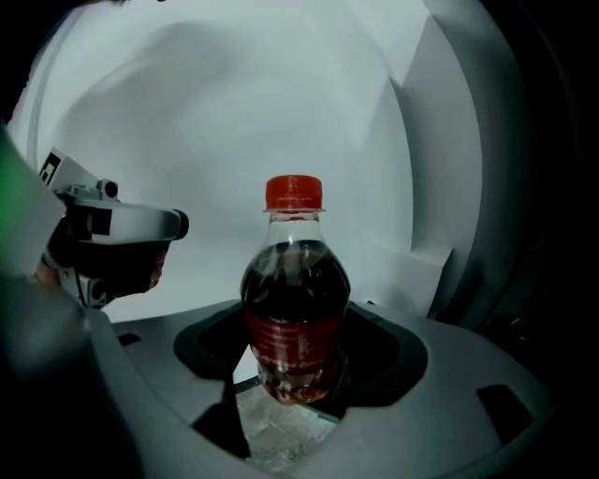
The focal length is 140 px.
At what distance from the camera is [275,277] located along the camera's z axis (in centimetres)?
5.8

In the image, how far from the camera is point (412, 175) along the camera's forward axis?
0.278 m

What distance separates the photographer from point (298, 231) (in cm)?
6.5

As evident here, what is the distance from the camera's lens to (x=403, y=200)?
12.57 inches

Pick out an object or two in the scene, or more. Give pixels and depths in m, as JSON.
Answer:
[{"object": "red cap", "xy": [293, 192], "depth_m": 0.062}]

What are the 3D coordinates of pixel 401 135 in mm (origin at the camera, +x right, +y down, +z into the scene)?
(246, -238, 250)

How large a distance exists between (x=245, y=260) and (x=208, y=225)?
11.1 cm

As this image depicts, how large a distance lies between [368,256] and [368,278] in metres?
0.107

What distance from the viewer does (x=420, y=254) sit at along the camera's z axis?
12.79 inches

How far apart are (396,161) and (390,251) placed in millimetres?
264

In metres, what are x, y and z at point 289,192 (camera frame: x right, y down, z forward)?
(-0.004, -0.019, 0.062)

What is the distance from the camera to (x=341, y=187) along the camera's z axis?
0.377m

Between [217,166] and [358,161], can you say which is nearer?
[217,166]

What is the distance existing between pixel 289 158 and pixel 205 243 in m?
0.258

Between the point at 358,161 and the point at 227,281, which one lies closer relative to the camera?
the point at 227,281

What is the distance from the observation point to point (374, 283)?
506mm

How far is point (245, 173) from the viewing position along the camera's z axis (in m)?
0.262

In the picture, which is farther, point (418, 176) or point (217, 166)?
point (418, 176)
